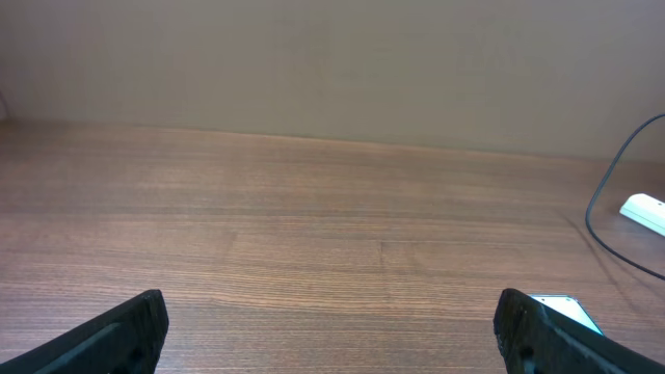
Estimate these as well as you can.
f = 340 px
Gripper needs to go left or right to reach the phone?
Right.
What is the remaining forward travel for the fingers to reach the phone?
178 millimeters.
